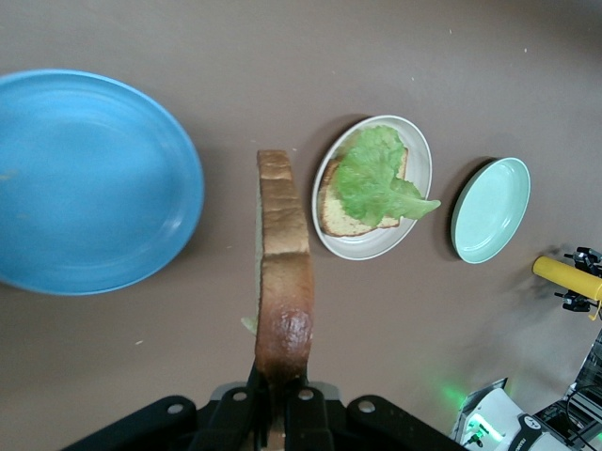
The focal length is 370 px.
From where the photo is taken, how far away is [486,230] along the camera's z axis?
0.694m

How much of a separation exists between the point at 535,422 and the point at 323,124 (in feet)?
3.225

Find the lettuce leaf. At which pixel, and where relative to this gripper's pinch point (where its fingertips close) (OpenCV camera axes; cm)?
[374, 178], offset (9.9, -12.6, 29.4)

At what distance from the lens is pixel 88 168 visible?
1.078 ft

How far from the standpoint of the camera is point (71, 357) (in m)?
0.391

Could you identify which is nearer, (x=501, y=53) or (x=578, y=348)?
(x=501, y=53)

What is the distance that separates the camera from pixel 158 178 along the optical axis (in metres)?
0.360

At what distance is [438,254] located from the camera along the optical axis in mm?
658

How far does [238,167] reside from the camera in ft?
1.347

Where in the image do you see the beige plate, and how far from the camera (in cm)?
(422,162), 54.2 cm

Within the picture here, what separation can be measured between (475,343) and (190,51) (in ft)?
2.800

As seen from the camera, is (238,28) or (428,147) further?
(428,147)

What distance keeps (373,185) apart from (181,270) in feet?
0.838

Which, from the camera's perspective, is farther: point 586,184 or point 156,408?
point 586,184

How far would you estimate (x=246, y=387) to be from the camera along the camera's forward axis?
4.85 inches

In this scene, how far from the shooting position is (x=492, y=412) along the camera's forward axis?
97.4cm

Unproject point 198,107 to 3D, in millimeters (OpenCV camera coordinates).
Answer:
(-107, -123, 365)

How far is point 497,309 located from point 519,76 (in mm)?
522

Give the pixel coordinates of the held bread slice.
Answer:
(283,273)

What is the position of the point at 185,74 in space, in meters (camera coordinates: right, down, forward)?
(-0.114, -0.149, 0.349)
